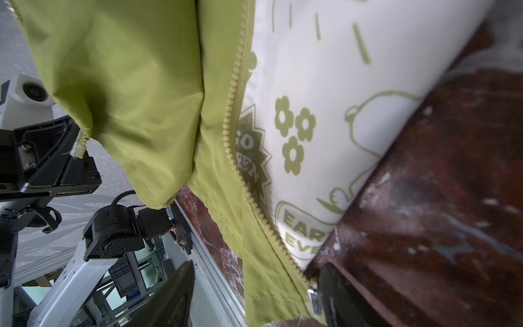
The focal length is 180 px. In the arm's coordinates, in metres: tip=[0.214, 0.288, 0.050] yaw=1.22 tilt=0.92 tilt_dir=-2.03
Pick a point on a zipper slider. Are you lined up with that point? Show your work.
Zipper slider: pixel (313, 293)
Going straight down, the gripper lands at: (290, 242)
Gap right in the image: about 0.017 m
Gap up in the image: about -0.024 m
Image right, in the arm's axes = (cos(yaw), sin(yaw)) = (cos(1.22), sin(1.22)) = (0.344, 0.939)
Image up, in the arm's axes = (-sin(yaw), cos(yaw)) = (-0.939, 0.344)
Move = gap right * image right + gap up * image up = 0.017 * (0.344, 0.939) + (-0.024) * (-0.939, 0.344) = (0.028, 0.008) m
Target = tip + move = (0.214, 0.288) + (0.028, 0.008) = (0.242, 0.296) m
Distance to move = sqrt(0.028^2 + 0.008^2) = 0.029 m
Lined up (within 0.02 m)? 0.029 >= 0.02, so no
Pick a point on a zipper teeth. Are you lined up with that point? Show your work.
Zipper teeth: pixel (240, 55)
Going straight down, the gripper lands at: (290, 242)
Gap right in the image: about -0.045 m
Gap up in the image: about 0.097 m
Image right, in the arm's axes = (cos(yaw), sin(yaw)) = (cos(1.22), sin(1.22)) = (0.344, 0.939)
Image up, in the arm's axes = (-sin(yaw), cos(yaw)) = (-0.939, 0.344)
Move = gap right * image right + gap up * image up = -0.045 * (0.344, 0.939) + 0.097 * (-0.939, 0.344) = (-0.107, -0.009) m
Target = tip + move = (0.214, 0.288) + (-0.107, -0.009) = (0.107, 0.279) m
Distance to move = sqrt((-0.107)^2 + (-0.009)^2) = 0.107 m
Lined up (within 0.02 m)? 0.107 >= 0.02, so no
